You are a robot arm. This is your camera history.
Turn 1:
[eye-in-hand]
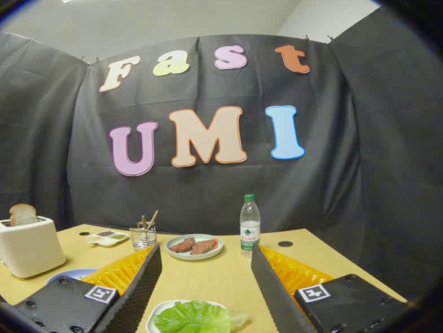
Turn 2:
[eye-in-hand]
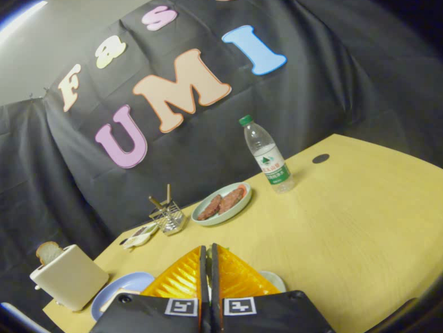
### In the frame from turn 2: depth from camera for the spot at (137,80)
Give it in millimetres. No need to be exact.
769

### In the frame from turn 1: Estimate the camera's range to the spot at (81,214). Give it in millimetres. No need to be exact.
866

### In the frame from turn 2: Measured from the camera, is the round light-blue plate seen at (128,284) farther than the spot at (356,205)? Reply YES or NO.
YES

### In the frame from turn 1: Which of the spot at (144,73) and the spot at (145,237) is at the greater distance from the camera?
spot at (144,73)

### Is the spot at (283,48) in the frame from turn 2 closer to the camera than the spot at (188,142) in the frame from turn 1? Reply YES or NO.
YES

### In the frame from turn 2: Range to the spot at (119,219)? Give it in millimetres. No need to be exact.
957

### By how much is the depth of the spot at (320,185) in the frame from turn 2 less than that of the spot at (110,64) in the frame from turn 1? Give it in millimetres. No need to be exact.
635

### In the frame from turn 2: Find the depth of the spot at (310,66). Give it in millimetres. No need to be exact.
587

